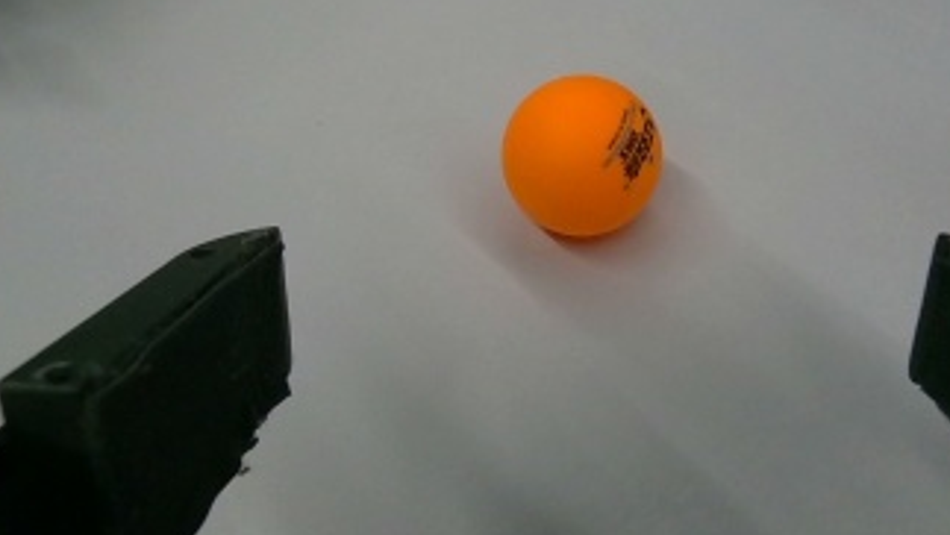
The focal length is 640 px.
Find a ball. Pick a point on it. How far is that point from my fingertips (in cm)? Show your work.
Where the fingertips would meet: pixel (584, 248), depth ≈ 11.2 cm
Ball: pixel (583, 154), depth ≈ 14.1 cm
Forward = object depth − fingertip depth = 14.1 − 11.2 = 2.9 cm
Right of the fingertips ≈ 0.2 cm
Down from the fingertips ≈ -1.9 cm
Straight-line distance = √(forward² + right² + down²) = √(2.9² + 0.2² + (-1.9)²) = 3.5 cm
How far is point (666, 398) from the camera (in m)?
0.139
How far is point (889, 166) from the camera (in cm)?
17.6
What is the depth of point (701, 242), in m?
0.163
